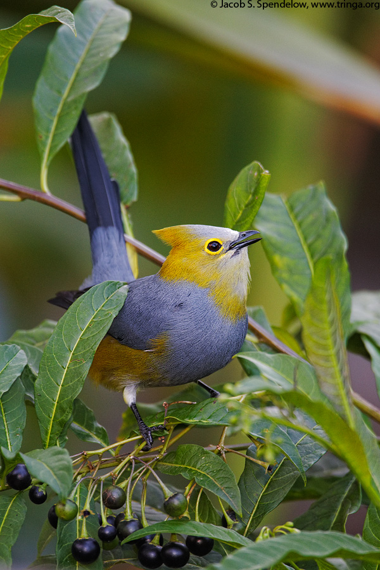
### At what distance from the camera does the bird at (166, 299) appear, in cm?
About 44.5 cm.

